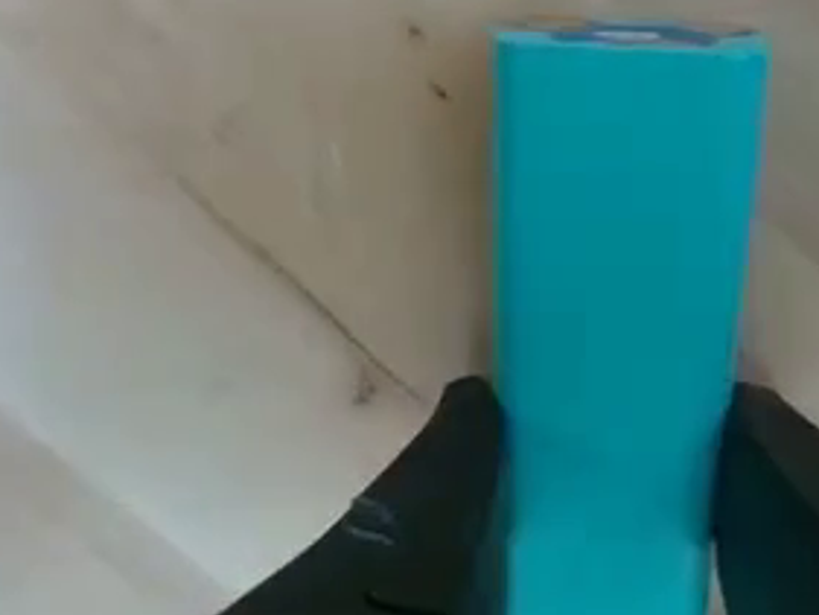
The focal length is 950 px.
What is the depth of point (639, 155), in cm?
8.2
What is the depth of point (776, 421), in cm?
9.1
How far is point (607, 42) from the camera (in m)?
0.08
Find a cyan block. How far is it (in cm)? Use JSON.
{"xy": [628, 97], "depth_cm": 8.0}
